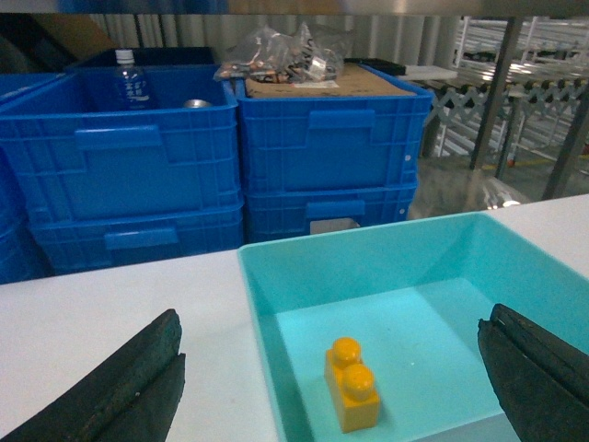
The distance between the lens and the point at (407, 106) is 60cm.
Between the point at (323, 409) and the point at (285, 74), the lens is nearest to the point at (323, 409).
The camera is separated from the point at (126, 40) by 171cm.
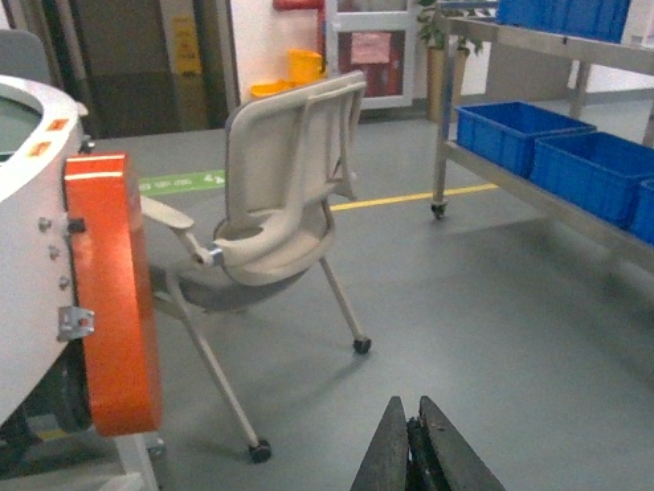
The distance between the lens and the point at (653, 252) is 144cm.
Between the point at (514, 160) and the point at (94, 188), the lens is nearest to the point at (94, 188).
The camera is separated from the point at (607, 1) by 162cm.
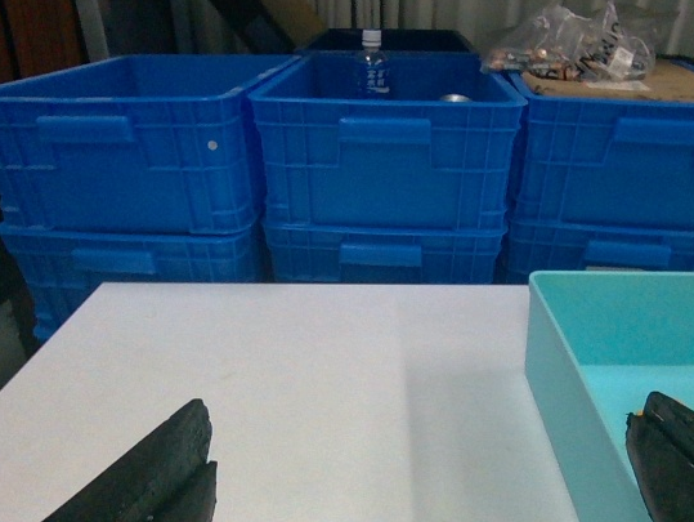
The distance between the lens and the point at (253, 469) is 39cm.
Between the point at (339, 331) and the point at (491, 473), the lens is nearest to the point at (491, 473).
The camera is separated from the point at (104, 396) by 47cm.
